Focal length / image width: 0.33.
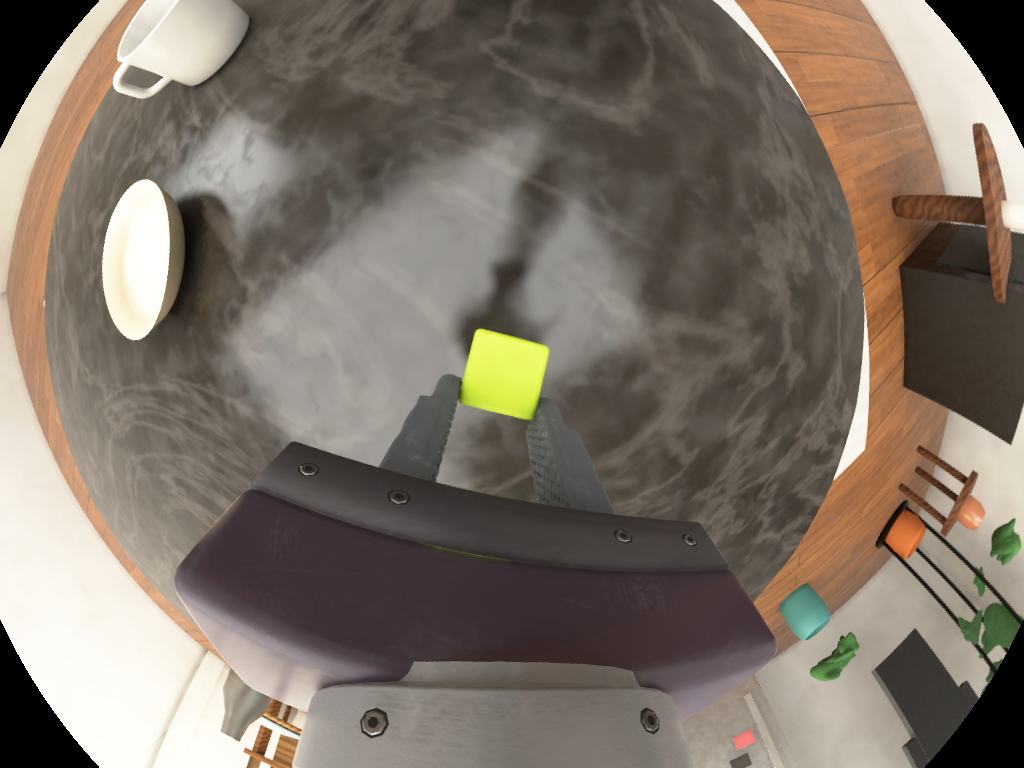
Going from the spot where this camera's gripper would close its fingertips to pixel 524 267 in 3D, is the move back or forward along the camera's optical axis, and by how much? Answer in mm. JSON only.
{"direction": "forward", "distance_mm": 38}

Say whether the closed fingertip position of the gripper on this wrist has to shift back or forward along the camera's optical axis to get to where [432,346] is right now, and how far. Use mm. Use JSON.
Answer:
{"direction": "forward", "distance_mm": 53}

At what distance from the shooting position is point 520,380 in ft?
0.563

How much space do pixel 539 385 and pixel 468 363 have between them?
3.8 cm

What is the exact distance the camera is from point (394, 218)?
20.8cm

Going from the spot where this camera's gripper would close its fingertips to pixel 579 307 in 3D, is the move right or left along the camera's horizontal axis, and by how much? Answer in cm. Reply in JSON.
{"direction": "right", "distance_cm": 5.7}

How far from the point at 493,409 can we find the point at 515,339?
3.7 centimetres

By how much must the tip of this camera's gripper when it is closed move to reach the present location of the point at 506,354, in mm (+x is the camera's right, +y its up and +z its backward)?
(7, 27, 14)

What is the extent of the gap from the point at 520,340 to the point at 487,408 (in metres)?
0.039

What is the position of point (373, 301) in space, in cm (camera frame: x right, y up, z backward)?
(-10.0, 5.9, -22.6)

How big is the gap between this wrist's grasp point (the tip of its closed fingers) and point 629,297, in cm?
13.0

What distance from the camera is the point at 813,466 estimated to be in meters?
0.300

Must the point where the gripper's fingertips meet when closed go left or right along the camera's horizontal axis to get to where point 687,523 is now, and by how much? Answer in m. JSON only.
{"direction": "right", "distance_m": 0.058}

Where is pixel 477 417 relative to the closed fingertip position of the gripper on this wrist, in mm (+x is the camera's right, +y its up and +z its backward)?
(-17, -13, -72)

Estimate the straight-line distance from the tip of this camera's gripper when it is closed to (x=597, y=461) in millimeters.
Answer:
132

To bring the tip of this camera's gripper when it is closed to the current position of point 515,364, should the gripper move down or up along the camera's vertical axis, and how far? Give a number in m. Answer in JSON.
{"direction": "up", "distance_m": 0.022}

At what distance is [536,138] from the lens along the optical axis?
0.633ft

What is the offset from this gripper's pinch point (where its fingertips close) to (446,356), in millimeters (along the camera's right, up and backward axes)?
(-38, 32, -56)

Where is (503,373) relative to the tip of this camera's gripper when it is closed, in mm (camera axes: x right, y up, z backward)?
(5, 18, 15)

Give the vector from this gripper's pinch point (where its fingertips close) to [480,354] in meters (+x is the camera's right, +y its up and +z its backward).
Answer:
(-0.006, 0.027, 0.016)
